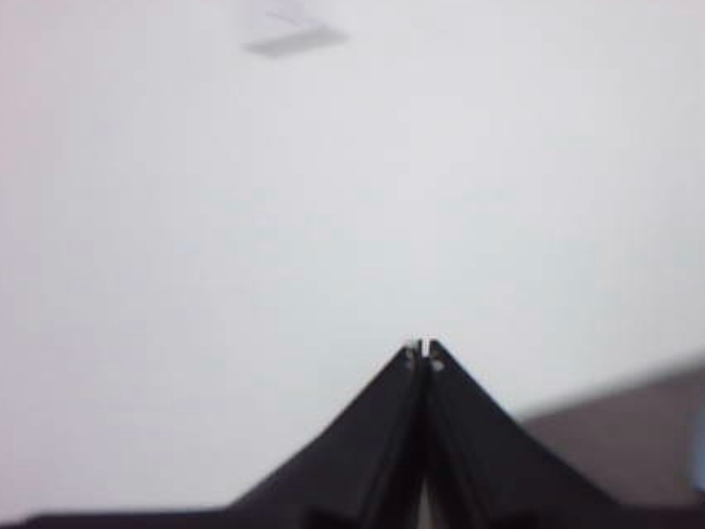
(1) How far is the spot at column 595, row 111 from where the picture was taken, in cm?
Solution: Roughly 78.2 centimetres.
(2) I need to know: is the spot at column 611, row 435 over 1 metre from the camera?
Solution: No.
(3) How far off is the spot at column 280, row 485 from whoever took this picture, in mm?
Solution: Roughly 88 millimetres.
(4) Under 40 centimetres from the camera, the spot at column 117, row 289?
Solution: No.
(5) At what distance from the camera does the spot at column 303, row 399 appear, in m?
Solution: Roughly 0.831 metres.
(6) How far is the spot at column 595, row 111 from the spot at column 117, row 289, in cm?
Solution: Roughly 53.3 centimetres.
